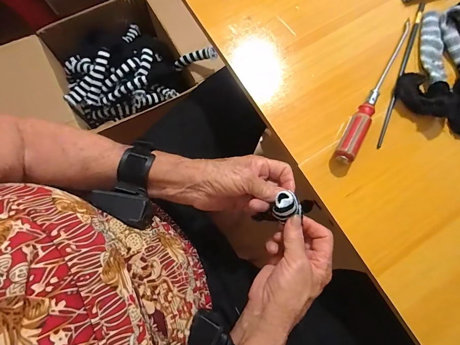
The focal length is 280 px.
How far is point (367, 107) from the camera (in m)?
0.36
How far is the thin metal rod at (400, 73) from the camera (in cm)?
39.0
